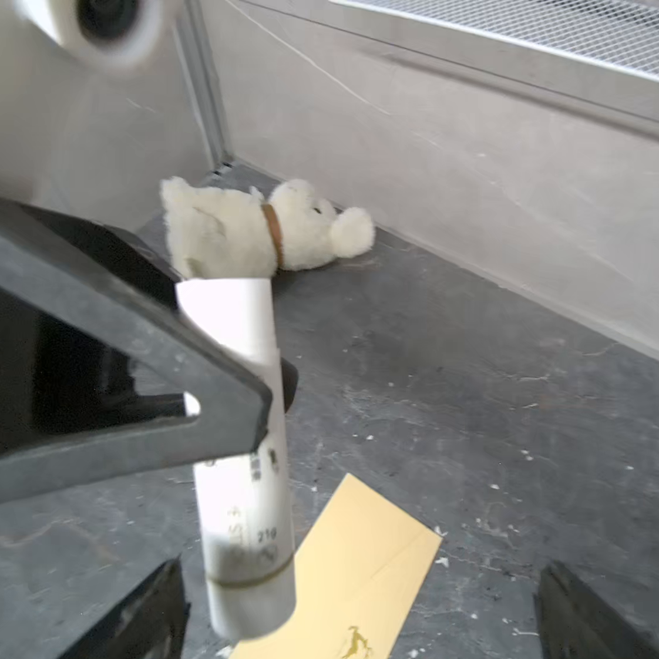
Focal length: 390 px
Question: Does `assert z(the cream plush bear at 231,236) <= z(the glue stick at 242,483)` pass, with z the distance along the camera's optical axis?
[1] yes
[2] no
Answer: 2

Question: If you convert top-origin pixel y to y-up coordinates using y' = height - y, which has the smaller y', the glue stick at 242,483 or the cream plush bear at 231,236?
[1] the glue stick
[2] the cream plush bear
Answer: 1

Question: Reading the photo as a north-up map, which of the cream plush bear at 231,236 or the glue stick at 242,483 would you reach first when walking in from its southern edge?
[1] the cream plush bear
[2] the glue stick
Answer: 2

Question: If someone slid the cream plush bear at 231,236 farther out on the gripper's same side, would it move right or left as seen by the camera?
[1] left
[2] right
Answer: 1

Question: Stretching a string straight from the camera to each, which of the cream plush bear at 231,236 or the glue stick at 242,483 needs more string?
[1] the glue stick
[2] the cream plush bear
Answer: 2

